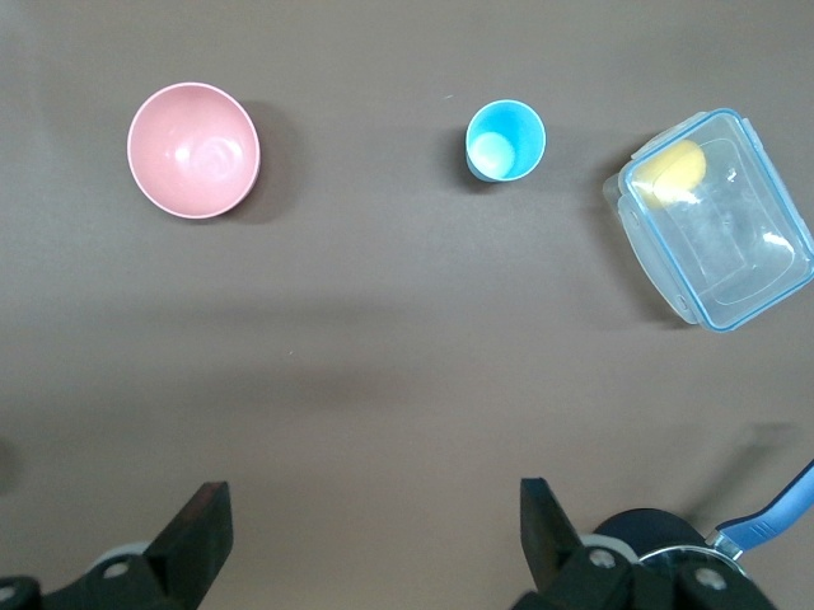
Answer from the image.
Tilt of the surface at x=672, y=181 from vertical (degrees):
84
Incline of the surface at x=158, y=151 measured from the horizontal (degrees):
44
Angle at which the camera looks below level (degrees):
84
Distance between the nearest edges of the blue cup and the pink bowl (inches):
8.5
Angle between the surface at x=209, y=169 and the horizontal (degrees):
2
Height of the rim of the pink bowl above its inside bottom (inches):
1.5
